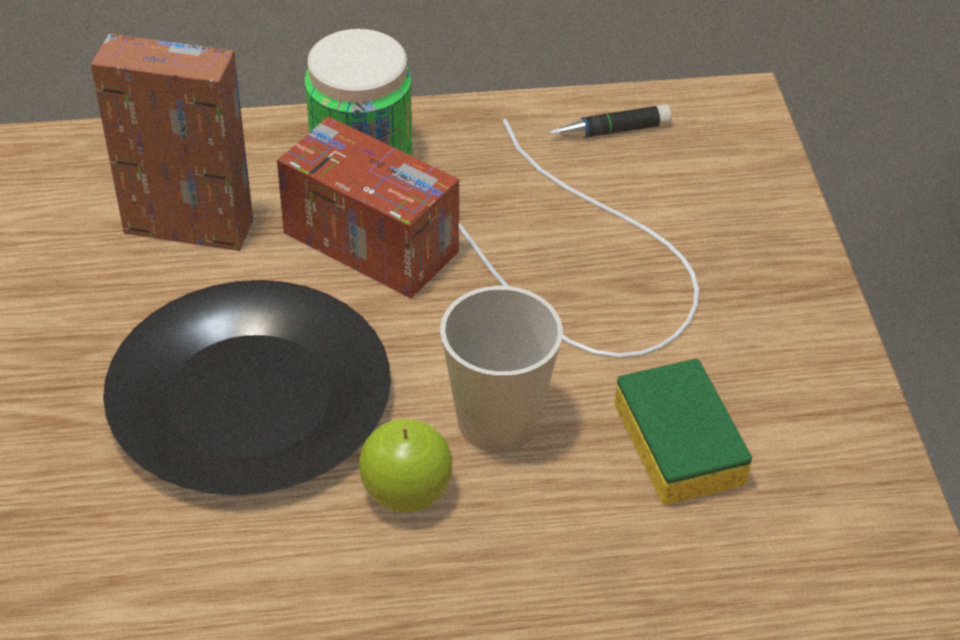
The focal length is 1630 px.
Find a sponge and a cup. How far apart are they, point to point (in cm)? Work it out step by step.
Sponge: at (682, 431), depth ≈ 108.2 cm
Cup: at (500, 345), depth ≈ 111.3 cm
Offset across the image ≈ 13.3 cm
Depth offset = 111.3 − 108.2 = 3.1 cm
Distance = √(offset across the image² + depth offset²) = √(13.3² + 3.1²) = 13.7 cm
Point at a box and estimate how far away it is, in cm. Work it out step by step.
Location: (175, 140)
Edges: (107, 150), (243, 134)
Span in pixels = √((243 − 107)² + (150 − 134)²) = 137 px
Actual span ≈ 9.9 cm
Distance = focal length × actual span / span in pixels = 1630 × 9.9 / 137 = 117.8 cm
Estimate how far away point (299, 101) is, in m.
2.725
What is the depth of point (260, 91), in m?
2.742
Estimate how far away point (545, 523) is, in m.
1.066
